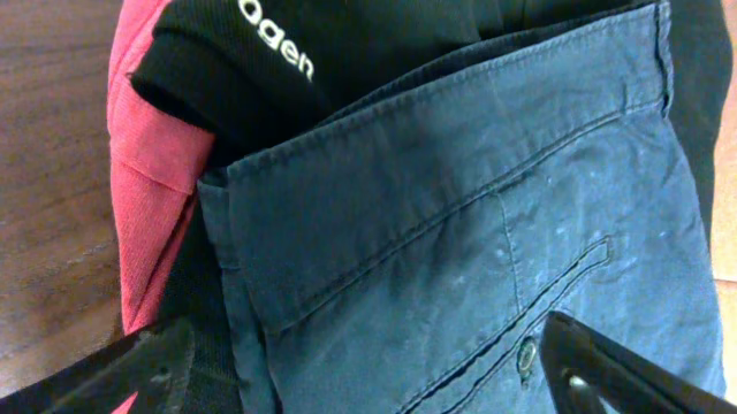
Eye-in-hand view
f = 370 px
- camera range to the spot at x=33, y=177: 9.7 centimeters.
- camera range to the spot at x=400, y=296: 11.9 centimeters.
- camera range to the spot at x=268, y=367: 10.1 centimeters.
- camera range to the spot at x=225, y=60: 8.9 centimeters.
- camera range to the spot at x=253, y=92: 9.6 centimeters.
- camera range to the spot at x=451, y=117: 12.9 centimeters.
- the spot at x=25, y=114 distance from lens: 9.6 centimeters.
